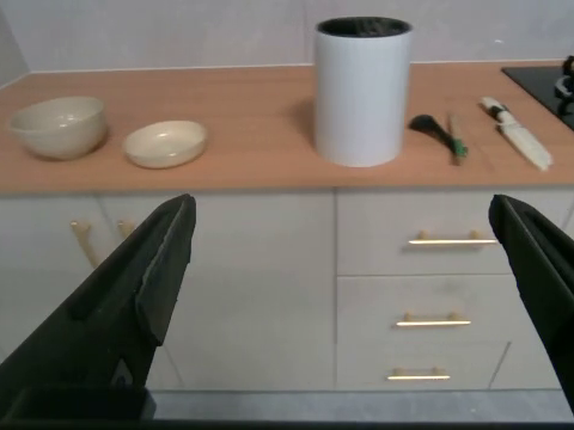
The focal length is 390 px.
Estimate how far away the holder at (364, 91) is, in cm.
56.1
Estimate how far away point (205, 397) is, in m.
1.09
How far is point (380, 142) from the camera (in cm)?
58.5
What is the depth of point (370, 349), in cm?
88.3
